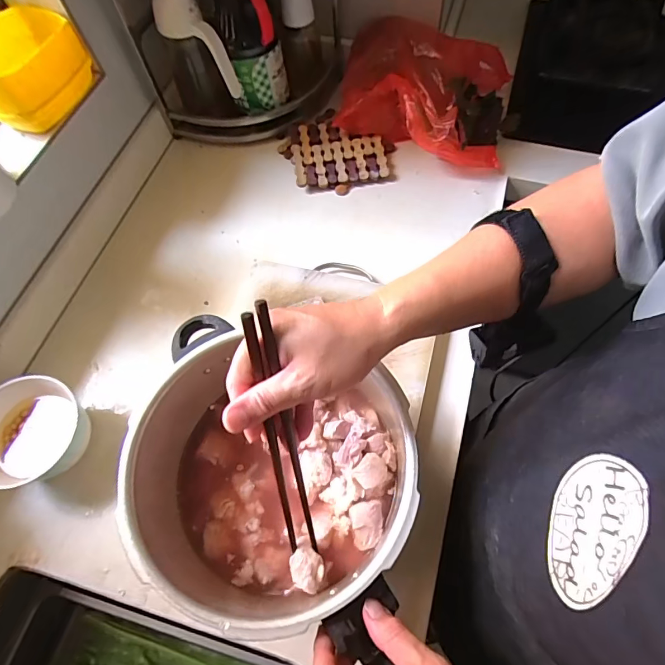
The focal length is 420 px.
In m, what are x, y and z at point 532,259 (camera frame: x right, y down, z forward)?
(0.143, -0.052, 0.297)

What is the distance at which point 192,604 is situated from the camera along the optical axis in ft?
0.99

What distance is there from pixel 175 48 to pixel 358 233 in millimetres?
371

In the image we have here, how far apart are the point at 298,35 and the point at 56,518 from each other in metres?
0.77

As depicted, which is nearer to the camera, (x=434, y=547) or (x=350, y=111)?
(x=434, y=547)

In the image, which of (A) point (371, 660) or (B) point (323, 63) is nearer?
(A) point (371, 660)

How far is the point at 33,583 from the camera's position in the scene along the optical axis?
1.646ft

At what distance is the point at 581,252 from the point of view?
0.997 ft

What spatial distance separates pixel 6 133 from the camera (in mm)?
569

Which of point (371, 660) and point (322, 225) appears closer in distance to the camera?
point (371, 660)

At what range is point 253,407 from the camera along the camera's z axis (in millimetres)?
276

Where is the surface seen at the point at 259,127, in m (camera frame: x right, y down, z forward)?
(-0.123, -0.348, 0.739)

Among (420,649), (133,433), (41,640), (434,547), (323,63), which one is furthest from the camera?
(323,63)

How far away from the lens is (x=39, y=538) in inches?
19.60

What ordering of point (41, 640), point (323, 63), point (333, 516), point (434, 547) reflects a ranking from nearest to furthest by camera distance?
point (333, 516) → point (434, 547) → point (41, 640) → point (323, 63)

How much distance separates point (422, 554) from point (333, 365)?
346 mm

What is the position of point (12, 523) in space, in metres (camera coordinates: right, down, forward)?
(-0.373, 0.224, 0.504)

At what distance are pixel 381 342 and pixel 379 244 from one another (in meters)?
0.43

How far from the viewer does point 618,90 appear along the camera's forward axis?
740 mm

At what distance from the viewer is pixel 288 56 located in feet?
2.43

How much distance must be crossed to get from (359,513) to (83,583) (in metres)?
0.34

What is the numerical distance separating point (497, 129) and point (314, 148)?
11.99 inches

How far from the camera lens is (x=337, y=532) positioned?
39.3cm
